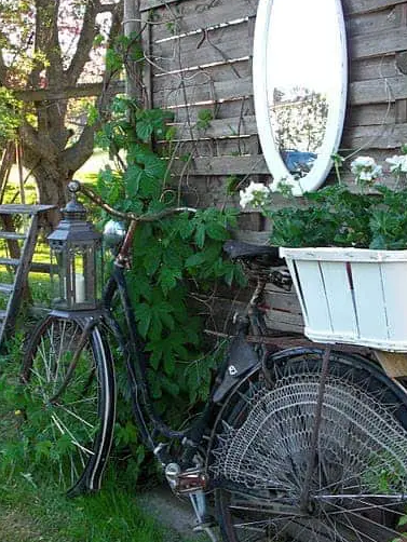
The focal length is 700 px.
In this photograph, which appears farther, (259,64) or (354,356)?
(259,64)

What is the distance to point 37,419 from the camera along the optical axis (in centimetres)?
312

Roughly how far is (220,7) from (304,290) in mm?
1497

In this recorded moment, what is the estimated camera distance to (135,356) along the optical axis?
291 centimetres

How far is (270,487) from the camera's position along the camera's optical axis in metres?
2.32

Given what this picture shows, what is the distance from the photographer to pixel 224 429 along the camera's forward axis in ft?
8.17

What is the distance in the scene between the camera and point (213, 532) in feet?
8.27

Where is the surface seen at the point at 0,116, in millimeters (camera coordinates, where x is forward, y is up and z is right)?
(5880, 1290, -1689)

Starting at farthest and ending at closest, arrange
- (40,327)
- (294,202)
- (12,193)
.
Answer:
(12,193) > (40,327) > (294,202)

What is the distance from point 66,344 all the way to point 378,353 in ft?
5.44

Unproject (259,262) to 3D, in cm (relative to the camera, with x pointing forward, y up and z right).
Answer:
(235, 3, 19)

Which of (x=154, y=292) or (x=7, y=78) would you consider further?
(x=7, y=78)

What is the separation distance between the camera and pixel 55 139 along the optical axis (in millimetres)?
8093

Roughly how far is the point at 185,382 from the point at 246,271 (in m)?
0.83

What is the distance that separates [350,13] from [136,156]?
3.89 feet

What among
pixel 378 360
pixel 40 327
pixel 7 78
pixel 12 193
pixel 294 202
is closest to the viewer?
pixel 378 360

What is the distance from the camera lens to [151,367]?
3.09 meters

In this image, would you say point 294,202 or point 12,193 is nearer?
point 294,202

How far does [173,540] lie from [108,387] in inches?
25.8

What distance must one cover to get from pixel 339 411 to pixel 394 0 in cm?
133

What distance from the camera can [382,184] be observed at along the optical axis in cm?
235

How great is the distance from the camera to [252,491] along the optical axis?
7.73 ft

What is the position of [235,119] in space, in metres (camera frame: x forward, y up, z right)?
(2.94, 0.64, 0.14)
